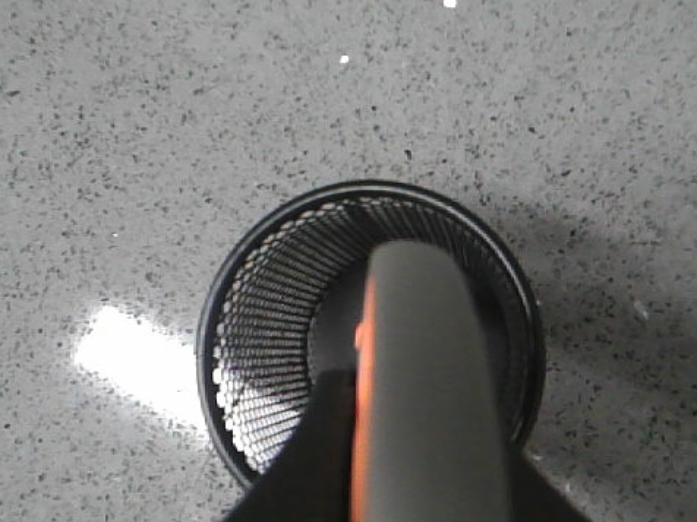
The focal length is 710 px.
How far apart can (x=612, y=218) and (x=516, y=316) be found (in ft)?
0.361

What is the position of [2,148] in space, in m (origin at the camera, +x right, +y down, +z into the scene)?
(-0.149, -0.049, 0.321)

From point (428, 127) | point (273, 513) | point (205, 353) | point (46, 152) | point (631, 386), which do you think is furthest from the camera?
point (46, 152)

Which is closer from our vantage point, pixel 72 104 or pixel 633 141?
pixel 633 141

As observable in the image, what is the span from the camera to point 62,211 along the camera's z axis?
0.311 m

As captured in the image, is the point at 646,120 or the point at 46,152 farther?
the point at 46,152

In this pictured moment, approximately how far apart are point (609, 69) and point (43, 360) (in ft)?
0.841

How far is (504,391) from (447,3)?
0.579ft

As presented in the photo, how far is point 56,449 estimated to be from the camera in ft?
0.972

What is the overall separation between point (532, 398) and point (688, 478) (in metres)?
0.117

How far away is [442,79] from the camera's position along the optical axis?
0.951 ft

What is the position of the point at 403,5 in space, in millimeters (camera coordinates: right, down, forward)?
(23, -108, 298)

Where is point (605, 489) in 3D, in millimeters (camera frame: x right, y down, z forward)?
(92, 82, 257)

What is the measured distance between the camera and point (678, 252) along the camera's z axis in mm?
264

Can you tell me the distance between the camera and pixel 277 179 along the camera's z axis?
0.296 m

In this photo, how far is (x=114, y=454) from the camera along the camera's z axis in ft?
0.956

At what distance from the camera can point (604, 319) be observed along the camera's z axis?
10.45 inches

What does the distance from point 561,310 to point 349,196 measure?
0.117 m

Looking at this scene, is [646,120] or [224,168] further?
[224,168]

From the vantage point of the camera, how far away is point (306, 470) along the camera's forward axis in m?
0.085

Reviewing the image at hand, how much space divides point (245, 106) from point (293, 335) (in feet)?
0.350

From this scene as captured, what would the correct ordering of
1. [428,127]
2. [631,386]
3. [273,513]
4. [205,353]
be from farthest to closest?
[428,127], [631,386], [205,353], [273,513]

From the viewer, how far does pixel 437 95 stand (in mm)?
289
